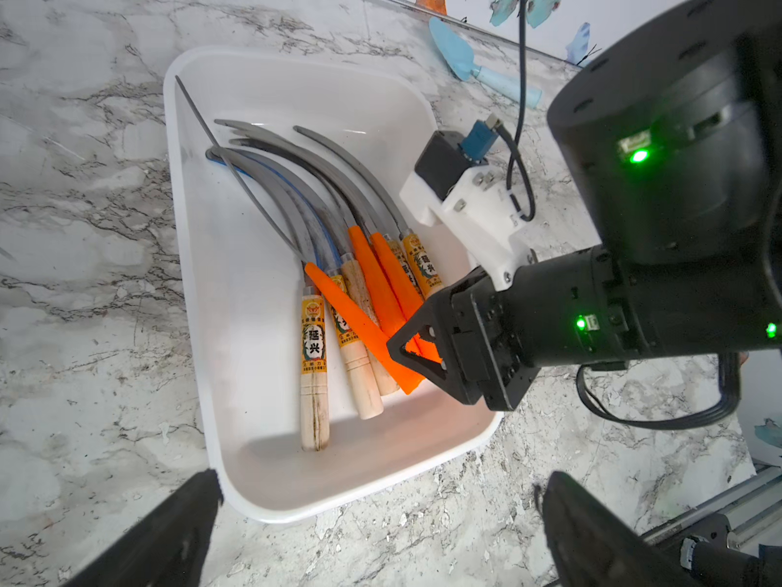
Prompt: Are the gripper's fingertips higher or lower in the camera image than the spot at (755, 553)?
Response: The gripper's fingertips are higher in the camera image.

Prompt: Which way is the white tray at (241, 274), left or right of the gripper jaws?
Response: Pretty sure it's left.

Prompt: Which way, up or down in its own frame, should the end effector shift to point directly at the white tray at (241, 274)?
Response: For pointing at the white tray at (241, 274), the required vertical shift in the gripper frame is down.

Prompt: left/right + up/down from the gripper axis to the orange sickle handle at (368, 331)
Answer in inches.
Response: The in-plane displacement from the gripper axis to the orange sickle handle at (368, 331) amounts to 0.2 inches to the left and 2.9 inches down.

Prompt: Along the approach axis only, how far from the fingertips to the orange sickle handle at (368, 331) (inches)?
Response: The orange sickle handle at (368, 331) is 7.6 inches ahead.

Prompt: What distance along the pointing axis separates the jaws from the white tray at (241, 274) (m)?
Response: 0.223 metres in the pointing direction.

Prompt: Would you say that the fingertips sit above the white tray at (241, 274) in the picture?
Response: No.

